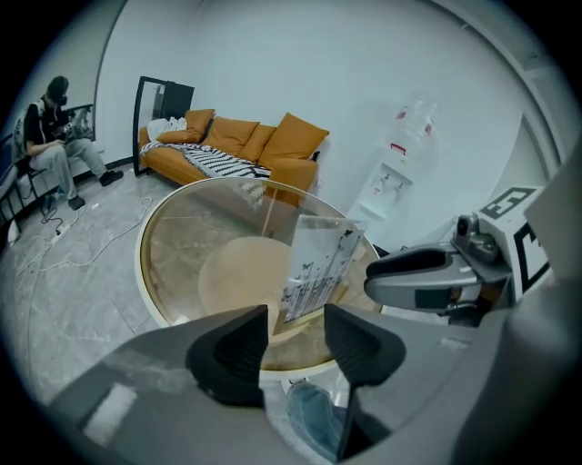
- Quick one: depth of pixel <330, 134>?
- 87.5 cm
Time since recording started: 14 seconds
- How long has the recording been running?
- The recording has been running for 14 seconds.
- Estimate the distance from the camera to pixel <351, 183>.
- 100.4 cm
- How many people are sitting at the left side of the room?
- One
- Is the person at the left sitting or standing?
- The person is sitting down.
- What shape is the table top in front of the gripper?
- Round
- Depth estimate for pixel <392, 179>, please.
- 66.3 cm
- which one is more distant the orange sofa seen at <245, 146> or pixel <396, 123>
- the orange sofa seen at <245, 146>
